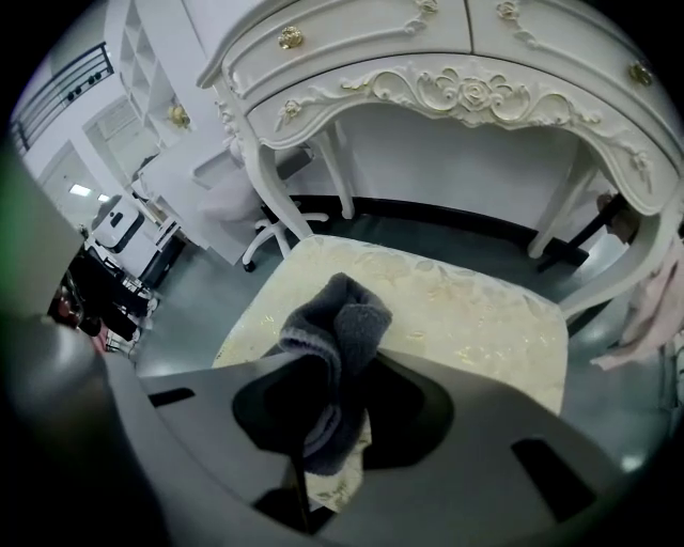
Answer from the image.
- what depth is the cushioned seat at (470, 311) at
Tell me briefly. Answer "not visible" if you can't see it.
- Approximately 0.110 m.
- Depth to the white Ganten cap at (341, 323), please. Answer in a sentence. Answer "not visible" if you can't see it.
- not visible
